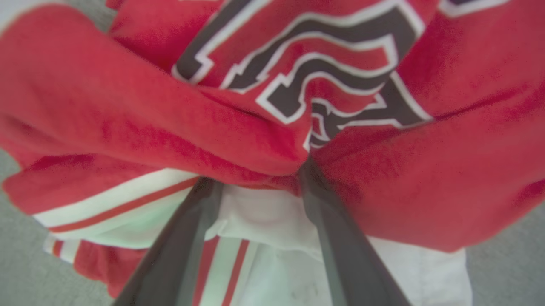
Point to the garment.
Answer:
[106,106]

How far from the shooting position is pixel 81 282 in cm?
11.4
